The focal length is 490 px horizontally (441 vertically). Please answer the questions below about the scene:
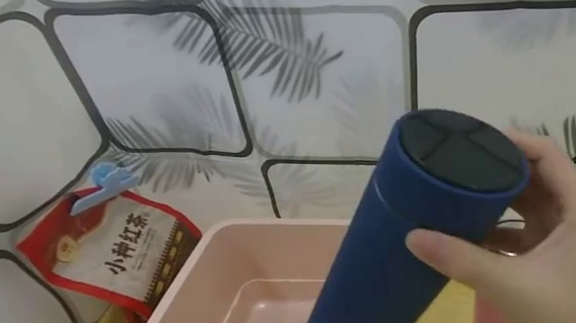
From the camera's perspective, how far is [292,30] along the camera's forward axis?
1.654 ft

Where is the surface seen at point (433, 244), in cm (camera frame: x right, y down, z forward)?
(6.0, 3.8, 19.4)

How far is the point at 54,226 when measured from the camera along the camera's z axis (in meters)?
0.547

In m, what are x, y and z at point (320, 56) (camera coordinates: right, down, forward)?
(0.034, -0.119, 0.515)

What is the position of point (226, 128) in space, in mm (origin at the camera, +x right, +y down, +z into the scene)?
(-70, -41, 609)

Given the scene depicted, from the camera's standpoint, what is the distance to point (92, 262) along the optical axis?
1.917 feet

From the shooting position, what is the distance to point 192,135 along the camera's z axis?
636 millimetres

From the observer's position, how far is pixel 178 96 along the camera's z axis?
60.6 centimetres

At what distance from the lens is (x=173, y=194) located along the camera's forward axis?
0.717m

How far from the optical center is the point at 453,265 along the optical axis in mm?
194

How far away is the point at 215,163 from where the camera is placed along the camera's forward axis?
2.154 feet

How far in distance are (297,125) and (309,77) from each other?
65 millimetres

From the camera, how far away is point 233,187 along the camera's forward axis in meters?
0.673
